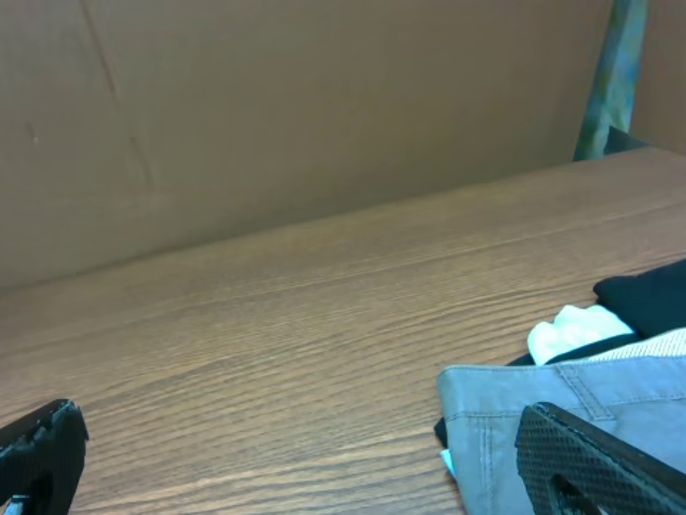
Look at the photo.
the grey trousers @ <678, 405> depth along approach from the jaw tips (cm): 12.4
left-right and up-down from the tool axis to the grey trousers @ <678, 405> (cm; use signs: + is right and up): [+20.6, -10.8]
